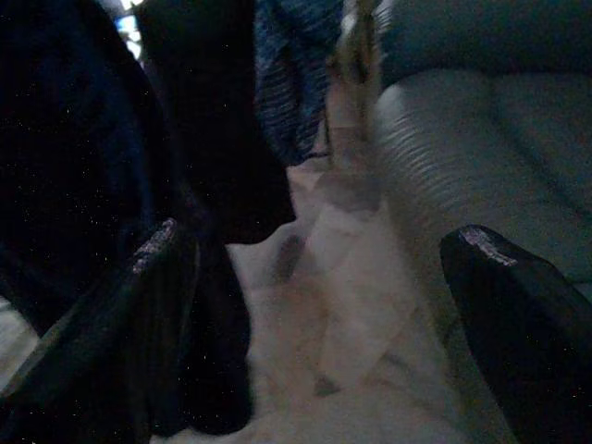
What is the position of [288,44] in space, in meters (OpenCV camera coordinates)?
(-0.013, -0.282, 0.611)

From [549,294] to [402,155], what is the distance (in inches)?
23.46

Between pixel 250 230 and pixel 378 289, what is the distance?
1.157 ft

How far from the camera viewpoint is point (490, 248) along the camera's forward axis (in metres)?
0.08

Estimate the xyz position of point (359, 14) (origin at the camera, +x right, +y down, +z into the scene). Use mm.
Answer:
(176, -563, 1033)

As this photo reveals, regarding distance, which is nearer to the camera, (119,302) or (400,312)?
(119,302)

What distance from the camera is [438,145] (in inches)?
23.53

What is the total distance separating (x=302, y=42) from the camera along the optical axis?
646 mm

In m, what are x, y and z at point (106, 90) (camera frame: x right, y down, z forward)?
(-0.056, -0.037, 0.109)

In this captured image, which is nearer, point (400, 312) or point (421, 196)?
point (421, 196)

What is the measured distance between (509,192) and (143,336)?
0.54 meters

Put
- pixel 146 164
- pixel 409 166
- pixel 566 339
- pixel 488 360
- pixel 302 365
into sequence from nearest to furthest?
pixel 566 339
pixel 488 360
pixel 146 164
pixel 409 166
pixel 302 365

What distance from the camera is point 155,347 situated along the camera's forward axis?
72 mm

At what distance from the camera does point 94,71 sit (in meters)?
0.11

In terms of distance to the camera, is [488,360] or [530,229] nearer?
[488,360]

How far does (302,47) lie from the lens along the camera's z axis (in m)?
0.65

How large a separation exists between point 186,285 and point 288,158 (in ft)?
2.12

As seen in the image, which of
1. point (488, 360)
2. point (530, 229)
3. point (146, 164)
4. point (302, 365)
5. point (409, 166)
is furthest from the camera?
point (302, 365)

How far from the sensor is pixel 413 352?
815 mm

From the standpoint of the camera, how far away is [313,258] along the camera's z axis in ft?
3.30

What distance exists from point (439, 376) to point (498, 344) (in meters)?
0.82

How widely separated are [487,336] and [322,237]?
3.202 feet

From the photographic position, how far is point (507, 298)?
2.80 inches
